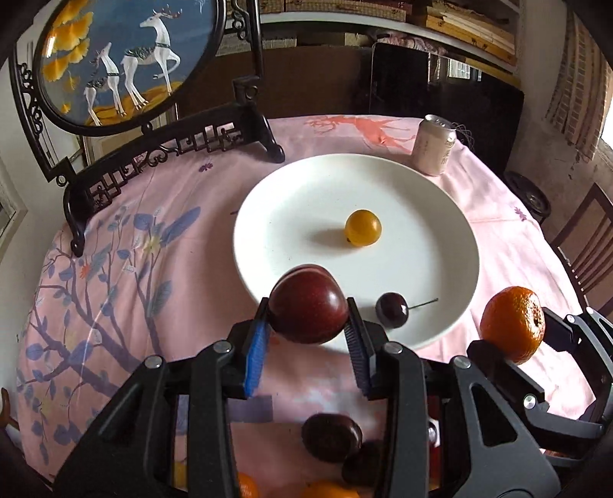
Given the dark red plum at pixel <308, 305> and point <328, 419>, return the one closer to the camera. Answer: dark red plum at pixel <308, 305>
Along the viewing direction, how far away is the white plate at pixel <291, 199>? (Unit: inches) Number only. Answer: 10.9
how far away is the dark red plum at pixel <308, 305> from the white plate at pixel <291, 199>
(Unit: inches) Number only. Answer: 7.8
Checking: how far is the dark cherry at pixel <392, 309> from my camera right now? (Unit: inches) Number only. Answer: 6.8
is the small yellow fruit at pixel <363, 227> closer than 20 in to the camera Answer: yes
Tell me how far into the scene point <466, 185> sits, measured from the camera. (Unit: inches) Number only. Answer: 12.8
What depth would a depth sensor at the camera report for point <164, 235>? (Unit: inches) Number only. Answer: 9.9
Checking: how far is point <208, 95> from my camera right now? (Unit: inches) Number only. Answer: 33.2
